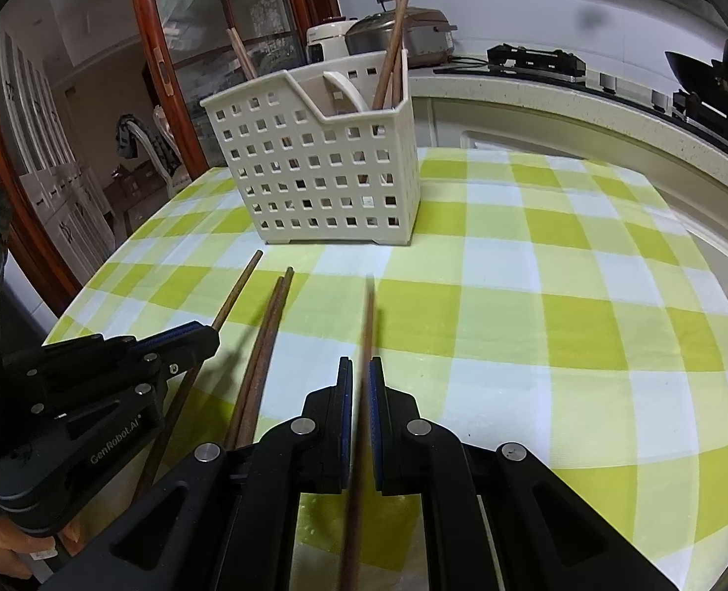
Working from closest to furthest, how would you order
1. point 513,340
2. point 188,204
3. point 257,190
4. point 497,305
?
1. point 513,340
2. point 497,305
3. point 257,190
4. point 188,204

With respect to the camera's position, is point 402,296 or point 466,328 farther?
point 402,296

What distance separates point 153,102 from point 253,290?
19.326ft

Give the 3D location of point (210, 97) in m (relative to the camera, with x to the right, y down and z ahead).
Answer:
(-0.116, -0.151, 0.174)

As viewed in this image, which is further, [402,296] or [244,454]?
[402,296]

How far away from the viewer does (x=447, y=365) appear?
159 millimetres

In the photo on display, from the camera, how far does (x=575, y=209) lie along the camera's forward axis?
0.792 ft

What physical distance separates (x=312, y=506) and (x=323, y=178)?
8.10 inches

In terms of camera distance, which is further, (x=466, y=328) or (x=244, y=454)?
(x=466, y=328)

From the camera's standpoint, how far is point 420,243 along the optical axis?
9.38 inches

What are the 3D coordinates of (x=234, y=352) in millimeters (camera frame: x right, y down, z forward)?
(-87, 39, 191)

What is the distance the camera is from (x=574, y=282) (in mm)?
180

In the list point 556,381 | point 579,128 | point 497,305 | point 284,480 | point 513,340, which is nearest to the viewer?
point 284,480

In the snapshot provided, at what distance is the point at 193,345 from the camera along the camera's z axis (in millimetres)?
143

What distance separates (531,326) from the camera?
0.539ft

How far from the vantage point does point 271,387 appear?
16.7 cm

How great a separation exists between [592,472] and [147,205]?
14.783ft

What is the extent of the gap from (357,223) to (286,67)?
4.518 feet

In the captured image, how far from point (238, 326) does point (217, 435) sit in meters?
0.08

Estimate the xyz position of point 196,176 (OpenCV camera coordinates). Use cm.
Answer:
(-66.7, -47.4, 101.8)

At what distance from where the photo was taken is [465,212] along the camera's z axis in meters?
0.26

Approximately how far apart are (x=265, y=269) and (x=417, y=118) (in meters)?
0.48

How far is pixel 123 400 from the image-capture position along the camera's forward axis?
0.263 ft
